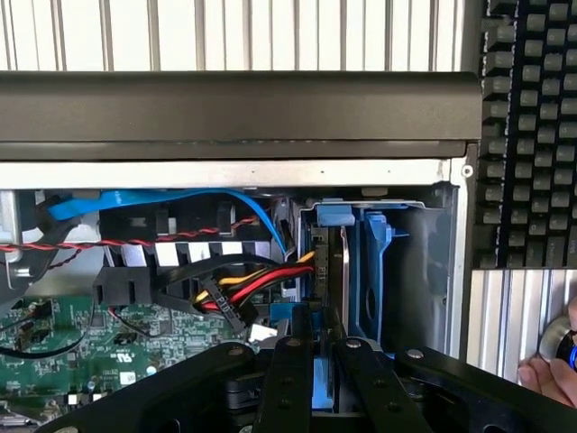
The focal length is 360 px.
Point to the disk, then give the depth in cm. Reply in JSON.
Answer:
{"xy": [341, 271], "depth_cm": 17.3}

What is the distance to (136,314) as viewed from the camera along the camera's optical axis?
30.9cm

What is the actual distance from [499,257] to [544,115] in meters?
0.122

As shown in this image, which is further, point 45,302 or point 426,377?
point 45,302

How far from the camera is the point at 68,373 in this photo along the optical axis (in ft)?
1.027

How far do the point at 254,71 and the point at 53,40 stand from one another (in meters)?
0.259

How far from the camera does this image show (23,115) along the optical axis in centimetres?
13.9

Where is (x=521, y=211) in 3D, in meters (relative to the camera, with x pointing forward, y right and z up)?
(0.293, 0.195, 0.007)

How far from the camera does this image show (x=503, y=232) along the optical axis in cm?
30.1

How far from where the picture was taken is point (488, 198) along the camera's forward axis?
0.291m

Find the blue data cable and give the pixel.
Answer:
(135, 198)

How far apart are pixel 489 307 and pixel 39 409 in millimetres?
428

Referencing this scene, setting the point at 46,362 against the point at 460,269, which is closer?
the point at 460,269

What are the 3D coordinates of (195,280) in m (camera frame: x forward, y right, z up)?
(0.229, -0.060, -0.039)

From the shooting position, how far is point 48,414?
31.1cm

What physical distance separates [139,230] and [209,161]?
0.098 metres

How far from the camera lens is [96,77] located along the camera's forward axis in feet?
0.469

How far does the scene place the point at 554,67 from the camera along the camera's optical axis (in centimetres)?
28.2

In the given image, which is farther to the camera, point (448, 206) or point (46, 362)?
point (46, 362)
